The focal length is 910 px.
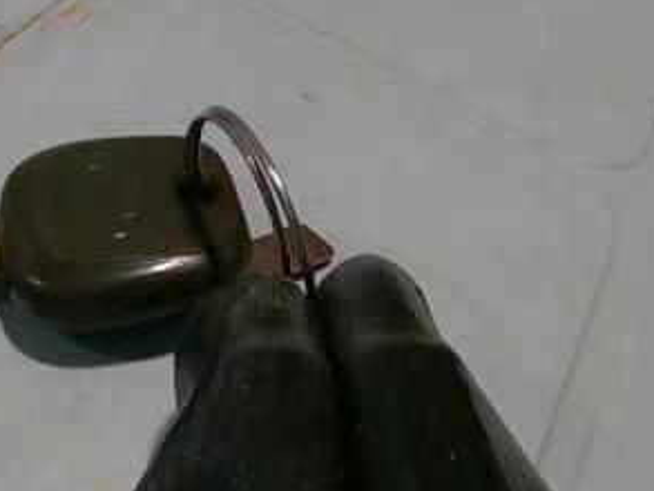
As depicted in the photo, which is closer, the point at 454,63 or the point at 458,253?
the point at 458,253

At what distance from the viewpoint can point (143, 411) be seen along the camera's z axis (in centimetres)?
11.3

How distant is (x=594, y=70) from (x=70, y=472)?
130 mm

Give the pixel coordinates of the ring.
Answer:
[251, 181]

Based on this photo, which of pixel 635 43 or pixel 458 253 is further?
pixel 635 43

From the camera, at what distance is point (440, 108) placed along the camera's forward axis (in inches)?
6.57

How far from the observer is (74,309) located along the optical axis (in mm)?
111

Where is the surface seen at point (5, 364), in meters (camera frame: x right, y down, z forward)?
(-0.042, 0.016, 0.114)

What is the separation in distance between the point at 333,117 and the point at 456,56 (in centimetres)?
3.3

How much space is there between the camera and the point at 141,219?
0.118 metres

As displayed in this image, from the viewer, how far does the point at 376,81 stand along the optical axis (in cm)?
16.9

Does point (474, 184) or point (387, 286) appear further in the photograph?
point (474, 184)

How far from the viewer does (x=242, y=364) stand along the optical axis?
0.256ft

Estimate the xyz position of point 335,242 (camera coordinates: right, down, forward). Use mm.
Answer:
(1, -1, 139)

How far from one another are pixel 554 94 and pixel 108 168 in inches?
3.58

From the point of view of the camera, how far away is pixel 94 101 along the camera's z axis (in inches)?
6.00

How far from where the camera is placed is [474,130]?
16.4cm

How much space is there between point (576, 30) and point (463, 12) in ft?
0.078
